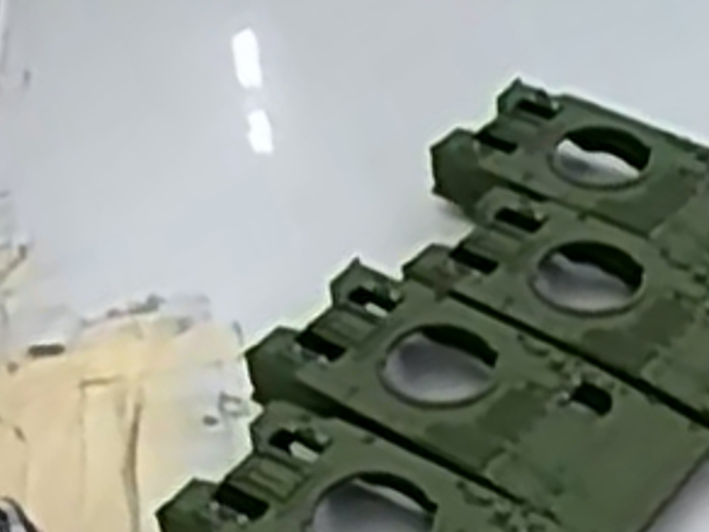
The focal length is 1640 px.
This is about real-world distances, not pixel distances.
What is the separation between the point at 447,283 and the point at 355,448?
2.44 inches

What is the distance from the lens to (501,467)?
1.177 feet

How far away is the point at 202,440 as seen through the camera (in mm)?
400

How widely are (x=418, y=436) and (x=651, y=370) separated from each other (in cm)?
5.9

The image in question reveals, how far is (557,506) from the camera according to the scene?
1.153ft

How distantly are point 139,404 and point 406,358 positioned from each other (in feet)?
0.221

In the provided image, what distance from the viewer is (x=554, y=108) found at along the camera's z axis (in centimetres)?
45.9

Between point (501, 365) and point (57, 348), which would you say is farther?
point (57, 348)

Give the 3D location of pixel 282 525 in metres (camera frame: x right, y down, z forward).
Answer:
(-0.015, 0.055, 0.348)

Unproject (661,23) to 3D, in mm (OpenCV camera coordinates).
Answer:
(129, -102, 691)

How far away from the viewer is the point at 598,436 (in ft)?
1.211

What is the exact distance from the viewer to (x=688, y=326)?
1.284 feet

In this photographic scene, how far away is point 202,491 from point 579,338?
0.098 m

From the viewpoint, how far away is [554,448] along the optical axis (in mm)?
365

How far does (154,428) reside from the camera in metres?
0.404

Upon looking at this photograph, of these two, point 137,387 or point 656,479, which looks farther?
point 137,387

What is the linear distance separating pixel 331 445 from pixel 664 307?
0.092 m

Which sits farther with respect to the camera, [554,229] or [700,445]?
[554,229]

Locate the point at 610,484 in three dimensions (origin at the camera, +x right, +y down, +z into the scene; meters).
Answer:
(0.056, 0.048, 0.357)

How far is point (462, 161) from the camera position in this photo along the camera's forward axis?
0.449 meters

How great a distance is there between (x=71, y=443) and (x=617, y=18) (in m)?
0.368
